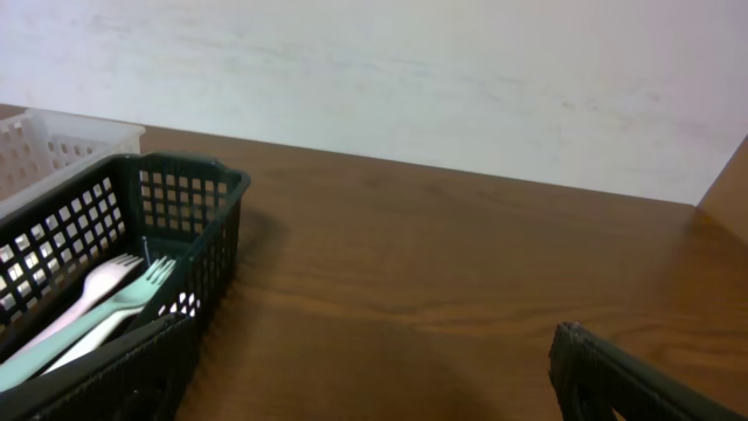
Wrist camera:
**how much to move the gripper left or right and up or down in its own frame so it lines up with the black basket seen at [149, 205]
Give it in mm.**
left by 210 mm / down by 73 mm

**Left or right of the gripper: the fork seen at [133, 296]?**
left

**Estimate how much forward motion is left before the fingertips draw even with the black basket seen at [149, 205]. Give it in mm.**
251 mm

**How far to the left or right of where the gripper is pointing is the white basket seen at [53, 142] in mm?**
left by 323 mm

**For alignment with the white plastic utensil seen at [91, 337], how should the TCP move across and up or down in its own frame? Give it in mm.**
left by 193 mm / down by 117 mm

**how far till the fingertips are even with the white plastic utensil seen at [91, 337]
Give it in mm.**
125 mm

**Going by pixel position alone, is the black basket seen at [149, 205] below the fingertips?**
no

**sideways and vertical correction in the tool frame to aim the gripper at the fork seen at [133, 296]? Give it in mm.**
left by 186 mm / down by 113 mm

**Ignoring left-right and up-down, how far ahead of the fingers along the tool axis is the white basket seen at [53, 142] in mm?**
299 mm

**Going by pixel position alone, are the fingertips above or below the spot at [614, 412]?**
above

